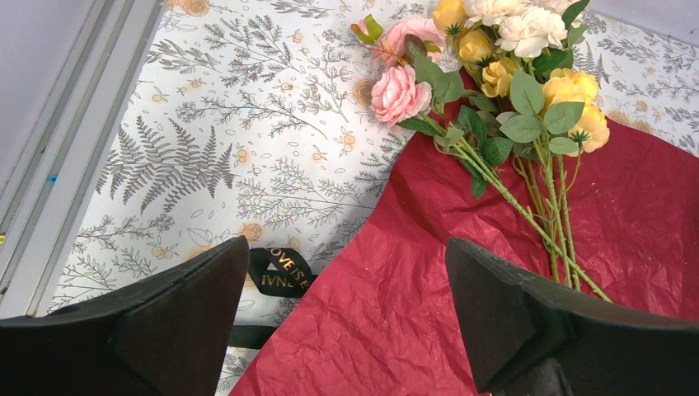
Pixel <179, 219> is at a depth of 13.5 inches.
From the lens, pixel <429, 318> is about 14.1 inches away.
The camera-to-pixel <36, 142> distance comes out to 14.3 inches.
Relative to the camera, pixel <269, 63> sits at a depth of 15.9 inches.
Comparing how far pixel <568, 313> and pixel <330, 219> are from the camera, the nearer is pixel <568, 313>.
